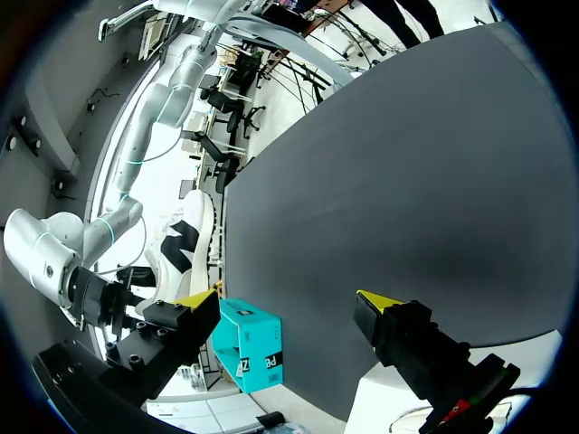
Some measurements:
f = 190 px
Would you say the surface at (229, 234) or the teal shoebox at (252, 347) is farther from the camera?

the surface at (229, 234)

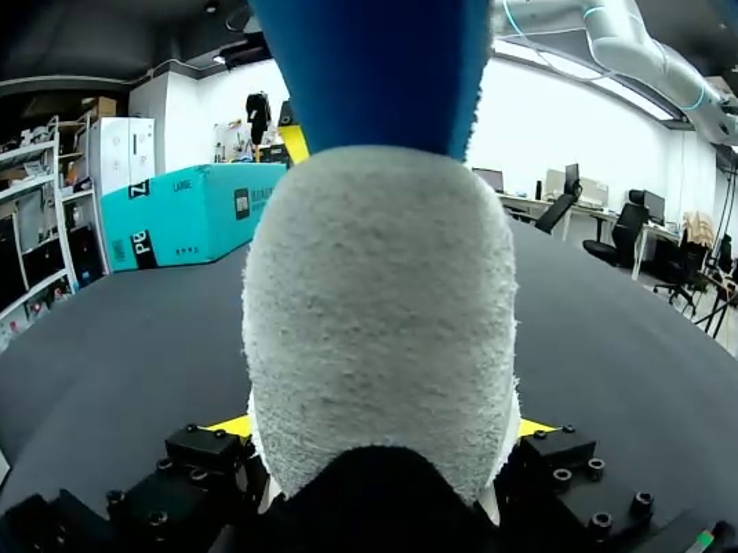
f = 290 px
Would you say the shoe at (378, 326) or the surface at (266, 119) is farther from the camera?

the surface at (266, 119)

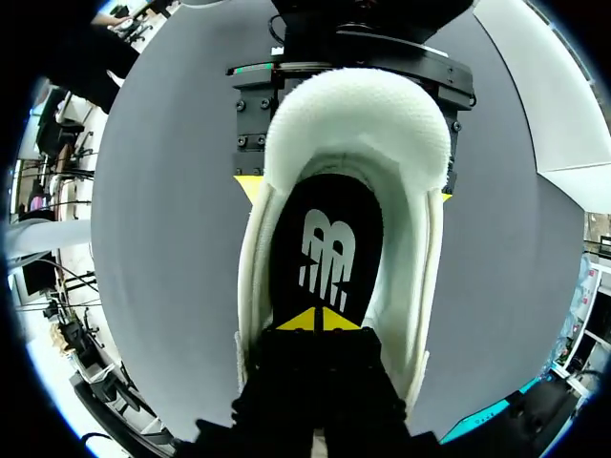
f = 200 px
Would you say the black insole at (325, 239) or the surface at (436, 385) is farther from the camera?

the surface at (436, 385)

